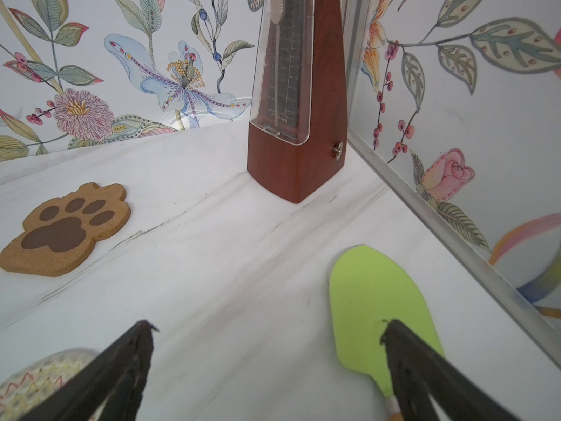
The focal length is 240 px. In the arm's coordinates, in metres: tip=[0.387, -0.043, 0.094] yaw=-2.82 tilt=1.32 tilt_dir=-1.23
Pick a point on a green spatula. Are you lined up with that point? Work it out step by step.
Green spatula: pixel (374, 302)
Going straight down, the gripper lands at: (270, 391)
Offset right in the picture ≈ 0.081 m
Offset up in the picture ≈ 0.048 m
Picture right, in the arm's axes = (cos(yaw), sin(yaw)) = (cos(-2.82), sin(-2.82)) = (-0.949, -0.316)
Picture up, in the arm's axes = (-sin(yaw), cos(yaw)) = (0.316, -0.949)
Move = offset right × picture right + offset up × picture up = 0.081 × (-0.949, -0.316) + 0.048 × (0.316, -0.949) = (-0.062, -0.071) m
New position = tip + move = (0.387, -0.043) + (-0.062, -0.071) = (0.325, -0.114) m
Distance to move = √((-0.062)² + (-0.071)²) = 0.094 m
Lined up (within 0.02 m)? 0.094 ≥ 0.02, so no
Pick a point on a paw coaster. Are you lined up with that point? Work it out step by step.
Paw coaster: pixel (65, 230)
Going straight down, the gripper lands at: (270, 391)
Offset right in the picture ≈ -0.215 m
Offset up in the picture ≈ 0.132 m
Picture right, in the arm's axes = (cos(yaw), sin(yaw)) = (cos(-2.82), sin(-2.82)) = (-0.949, -0.316)
Picture up, in the arm's axes = (-sin(yaw), cos(yaw)) = (0.316, -0.949)
Move = offset right × picture right + offset up × picture up = -0.215 × (-0.949, -0.316) + 0.132 × (0.316, -0.949) = (0.246, -0.057) m
New position = tip + move = (0.387, -0.043) + (0.246, -0.057) = (0.633, -0.100) m
Distance to move = √(0.246² + (-0.057)²) = 0.253 m
Lined up (within 0.02 m)? 0.253 ≥ 0.02, so no
